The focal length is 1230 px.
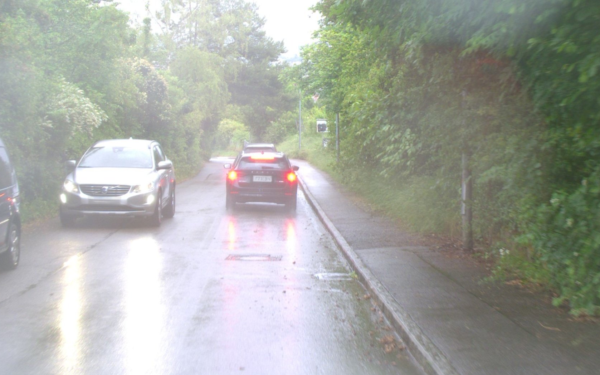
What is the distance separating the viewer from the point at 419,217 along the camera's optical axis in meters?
22.8

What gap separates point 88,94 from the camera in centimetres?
2570

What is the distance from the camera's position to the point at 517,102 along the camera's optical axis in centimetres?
1346

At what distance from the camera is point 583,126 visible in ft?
36.5

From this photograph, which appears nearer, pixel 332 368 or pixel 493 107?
pixel 332 368

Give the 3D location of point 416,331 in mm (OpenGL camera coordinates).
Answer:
(952, -1166, -10012)

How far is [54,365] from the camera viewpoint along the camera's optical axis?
877 centimetres

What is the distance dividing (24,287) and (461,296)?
5034 mm

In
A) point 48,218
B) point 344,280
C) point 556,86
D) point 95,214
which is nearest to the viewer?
point 556,86

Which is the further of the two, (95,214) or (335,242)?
(95,214)

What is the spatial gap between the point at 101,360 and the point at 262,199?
20.1 metres

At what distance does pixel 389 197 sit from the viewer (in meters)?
27.0

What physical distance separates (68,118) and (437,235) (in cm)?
901

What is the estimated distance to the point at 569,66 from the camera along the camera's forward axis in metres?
10.1

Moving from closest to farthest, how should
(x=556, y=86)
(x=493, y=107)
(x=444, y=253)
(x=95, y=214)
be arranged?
(x=556, y=86) < (x=493, y=107) < (x=444, y=253) < (x=95, y=214)

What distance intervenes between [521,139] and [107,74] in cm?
1977

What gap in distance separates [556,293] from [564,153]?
1.59m

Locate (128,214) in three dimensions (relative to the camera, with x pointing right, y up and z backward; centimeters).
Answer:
(-319, -50, -2280)

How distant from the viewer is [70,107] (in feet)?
87.4

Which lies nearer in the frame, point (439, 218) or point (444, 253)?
point (444, 253)

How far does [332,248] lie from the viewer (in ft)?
65.5

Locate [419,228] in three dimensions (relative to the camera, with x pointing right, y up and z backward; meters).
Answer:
(2.13, -0.73, -21.75)

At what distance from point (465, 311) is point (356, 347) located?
1.67m
